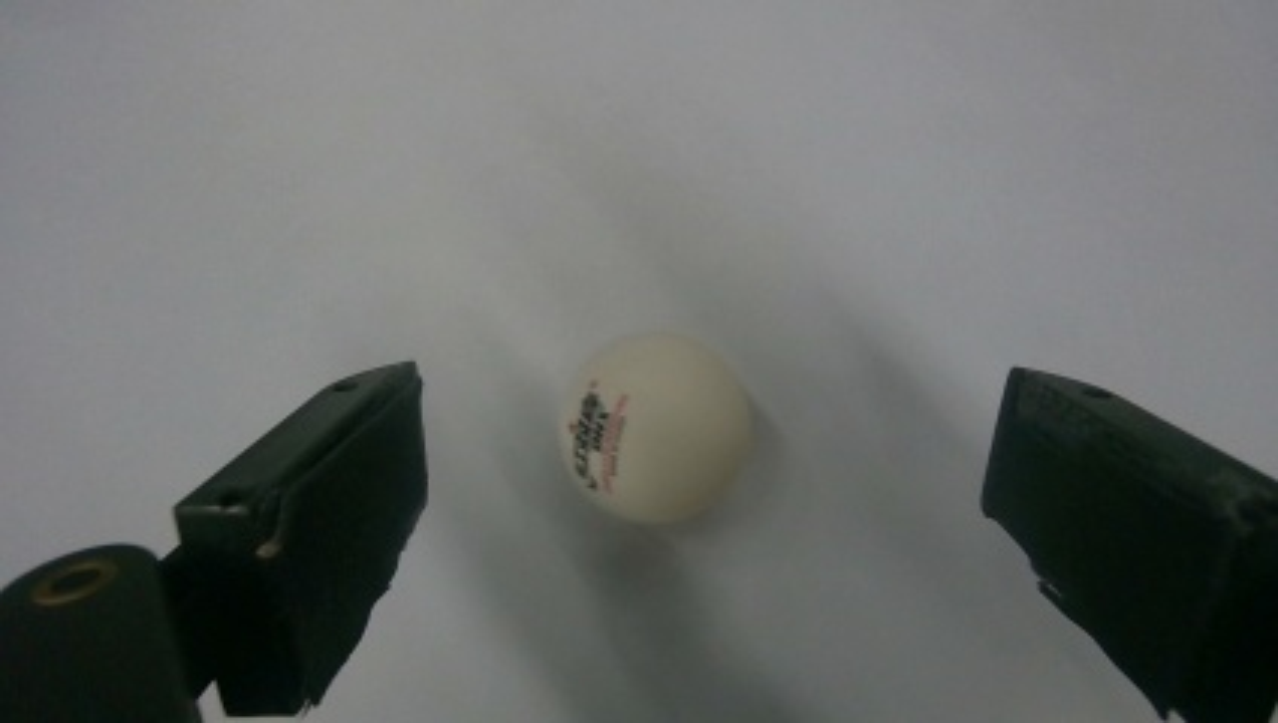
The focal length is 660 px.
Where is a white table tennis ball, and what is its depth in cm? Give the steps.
Position in the image: (655, 414)
Endpoints: (562, 429), (749, 429)
Apparent size = 749 - 562 = 187 px
Real size ~ 3.7 cm
Distance = focal length * real size / apparent size = 660 * 3.7 / 187 = 13.1 cm
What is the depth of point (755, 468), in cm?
16.0
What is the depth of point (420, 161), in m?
0.185
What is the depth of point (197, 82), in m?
0.191
